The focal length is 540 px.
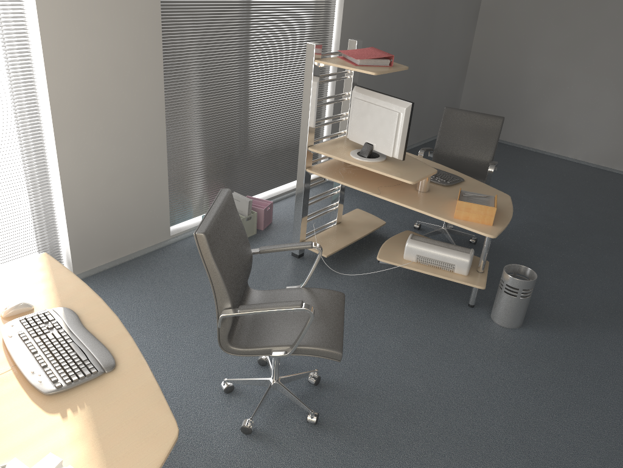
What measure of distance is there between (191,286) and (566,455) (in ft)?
7.94

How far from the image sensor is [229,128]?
14.4 feet

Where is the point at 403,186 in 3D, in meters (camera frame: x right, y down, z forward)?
(0.62, -0.32, 3.64)

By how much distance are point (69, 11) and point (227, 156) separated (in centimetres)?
172

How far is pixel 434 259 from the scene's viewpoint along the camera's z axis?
3.56 metres

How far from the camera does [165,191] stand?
13.1 feet

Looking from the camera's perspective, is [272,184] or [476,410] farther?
[272,184]

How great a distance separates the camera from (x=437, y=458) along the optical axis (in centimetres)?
255

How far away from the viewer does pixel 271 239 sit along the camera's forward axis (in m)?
4.38

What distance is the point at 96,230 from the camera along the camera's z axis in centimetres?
364

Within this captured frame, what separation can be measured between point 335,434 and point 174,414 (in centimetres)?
80

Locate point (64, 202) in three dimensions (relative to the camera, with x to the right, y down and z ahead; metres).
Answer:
(-1.55, -0.20, 3.38)

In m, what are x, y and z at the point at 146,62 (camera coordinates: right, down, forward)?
(-1.07, -1.11, 3.50)

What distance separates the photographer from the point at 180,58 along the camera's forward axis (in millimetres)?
3776

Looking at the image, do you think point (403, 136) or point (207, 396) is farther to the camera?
point (403, 136)

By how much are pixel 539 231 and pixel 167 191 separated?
3308 millimetres

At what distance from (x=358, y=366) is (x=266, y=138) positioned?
242 cm

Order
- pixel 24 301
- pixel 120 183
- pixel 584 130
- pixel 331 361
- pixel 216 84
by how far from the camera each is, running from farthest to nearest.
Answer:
1. pixel 584 130
2. pixel 216 84
3. pixel 120 183
4. pixel 331 361
5. pixel 24 301

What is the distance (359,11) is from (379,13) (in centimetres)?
35

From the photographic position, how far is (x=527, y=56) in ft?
22.8

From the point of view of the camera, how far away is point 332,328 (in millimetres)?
2486

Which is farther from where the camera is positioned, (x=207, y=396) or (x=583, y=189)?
(x=583, y=189)

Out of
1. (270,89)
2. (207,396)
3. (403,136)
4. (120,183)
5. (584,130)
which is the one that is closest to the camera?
(207,396)
